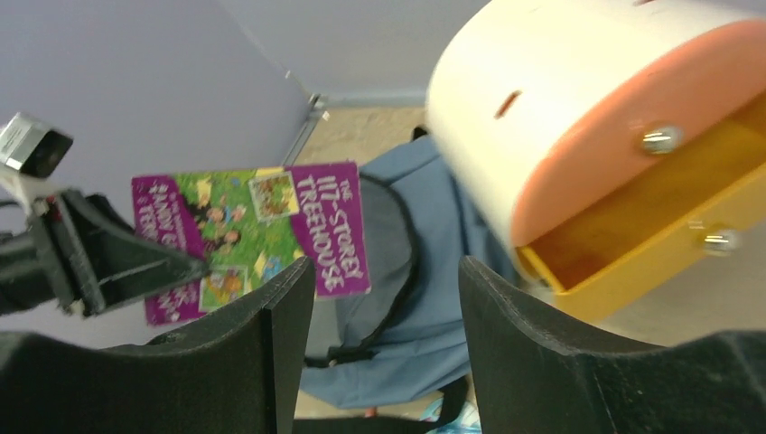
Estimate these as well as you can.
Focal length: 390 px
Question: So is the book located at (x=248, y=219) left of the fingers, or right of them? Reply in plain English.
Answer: Aligning the TCP with the book located at (x=248, y=219) requires a shift to the left.

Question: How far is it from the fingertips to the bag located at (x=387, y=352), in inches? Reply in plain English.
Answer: The gap between the jaw tips and the bag located at (x=387, y=352) is about 13.2 in.

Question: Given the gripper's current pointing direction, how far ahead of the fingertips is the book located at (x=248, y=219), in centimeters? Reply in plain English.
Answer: The forward distance from the fingertips along the gripper's pointing direction to the book located at (x=248, y=219) is 13.5 cm.

